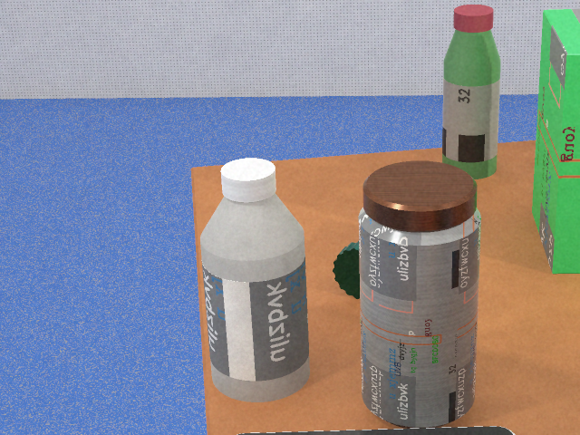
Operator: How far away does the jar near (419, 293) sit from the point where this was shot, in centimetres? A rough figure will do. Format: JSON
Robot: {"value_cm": 61}
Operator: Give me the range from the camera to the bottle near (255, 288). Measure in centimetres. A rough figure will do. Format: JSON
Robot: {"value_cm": 65}
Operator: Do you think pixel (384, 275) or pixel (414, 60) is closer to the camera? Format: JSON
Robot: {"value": "pixel (384, 275)"}
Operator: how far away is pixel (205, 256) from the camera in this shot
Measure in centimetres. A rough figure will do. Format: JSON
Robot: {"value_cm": 66}
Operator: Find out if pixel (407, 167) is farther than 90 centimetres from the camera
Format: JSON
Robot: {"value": false}
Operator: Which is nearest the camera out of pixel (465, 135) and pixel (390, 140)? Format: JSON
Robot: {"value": "pixel (465, 135)"}
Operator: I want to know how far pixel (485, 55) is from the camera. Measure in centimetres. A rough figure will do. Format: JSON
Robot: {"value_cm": 90}
